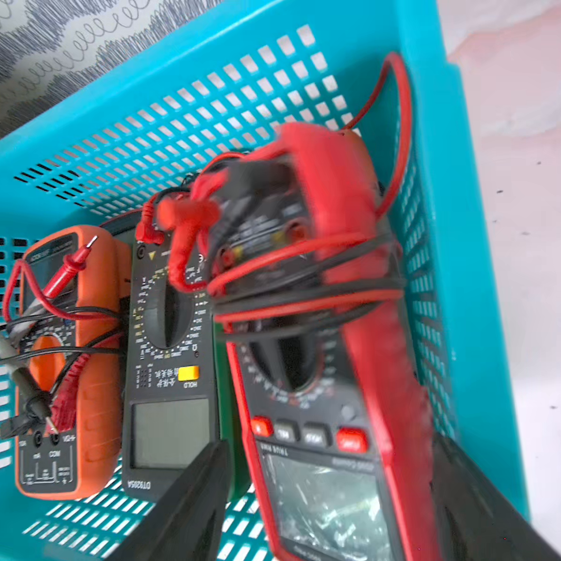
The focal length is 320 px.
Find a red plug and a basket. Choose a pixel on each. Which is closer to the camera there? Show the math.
Red plug: at (73, 262), depth ≈ 21.1 cm
Basket: at (265, 63), depth ≈ 15.9 cm
Comparison: 15.9 < 21.1
Closer to the camera: basket
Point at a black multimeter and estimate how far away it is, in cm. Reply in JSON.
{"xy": [180, 413], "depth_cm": 18.5}
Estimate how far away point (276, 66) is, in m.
0.16
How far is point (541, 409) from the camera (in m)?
0.18
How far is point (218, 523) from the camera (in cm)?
8.7
